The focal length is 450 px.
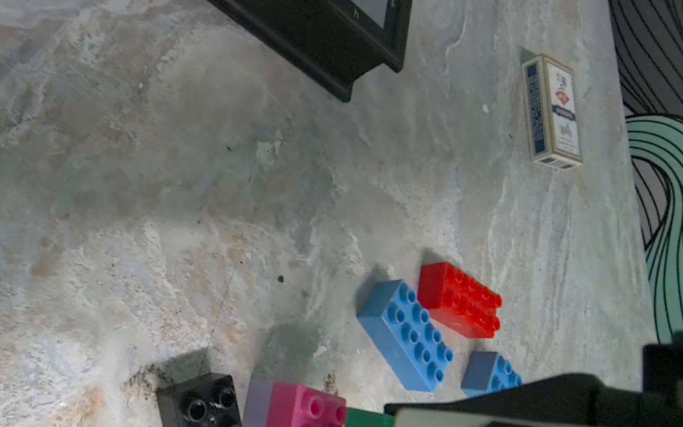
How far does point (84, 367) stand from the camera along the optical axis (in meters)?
0.169

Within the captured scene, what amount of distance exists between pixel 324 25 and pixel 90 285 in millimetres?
187

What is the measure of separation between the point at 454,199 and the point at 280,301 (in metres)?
0.189

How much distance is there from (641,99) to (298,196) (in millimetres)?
617

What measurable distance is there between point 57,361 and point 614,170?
635mm

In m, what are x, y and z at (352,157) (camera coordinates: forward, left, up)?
(0.320, -0.003, 0.033)

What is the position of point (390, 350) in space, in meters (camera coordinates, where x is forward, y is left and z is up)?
(0.296, -0.028, -0.081)

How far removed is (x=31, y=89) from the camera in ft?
0.584

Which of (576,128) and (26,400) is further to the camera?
(576,128)

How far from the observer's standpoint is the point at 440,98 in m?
0.406

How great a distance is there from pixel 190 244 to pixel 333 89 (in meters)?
0.144

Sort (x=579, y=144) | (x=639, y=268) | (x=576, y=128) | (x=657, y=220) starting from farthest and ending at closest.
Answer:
1. (x=657, y=220)
2. (x=639, y=268)
3. (x=579, y=144)
4. (x=576, y=128)

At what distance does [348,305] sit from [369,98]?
0.453 ft

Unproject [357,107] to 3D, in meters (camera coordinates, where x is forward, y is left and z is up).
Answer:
(0.334, -0.006, 0.065)

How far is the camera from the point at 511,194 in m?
0.457

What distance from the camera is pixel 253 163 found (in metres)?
0.260

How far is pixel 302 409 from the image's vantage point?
202 mm

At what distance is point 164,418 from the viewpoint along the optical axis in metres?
0.186

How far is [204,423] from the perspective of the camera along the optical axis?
186 millimetres

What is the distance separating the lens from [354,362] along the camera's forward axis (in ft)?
0.933

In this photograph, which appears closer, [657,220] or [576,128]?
[576,128]

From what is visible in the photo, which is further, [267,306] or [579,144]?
[579,144]

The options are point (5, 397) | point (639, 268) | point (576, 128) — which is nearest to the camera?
point (5, 397)
